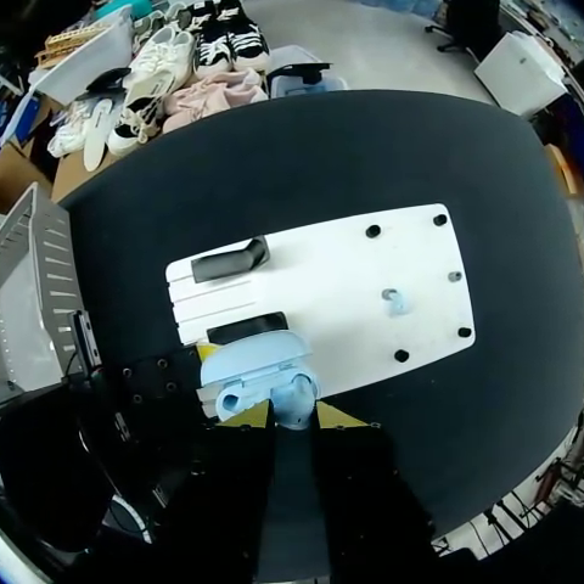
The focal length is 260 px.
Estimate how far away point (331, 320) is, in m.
0.229
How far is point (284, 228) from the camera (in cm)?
23.6
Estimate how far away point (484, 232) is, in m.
0.239
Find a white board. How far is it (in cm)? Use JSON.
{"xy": [327, 274], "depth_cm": 22.9}
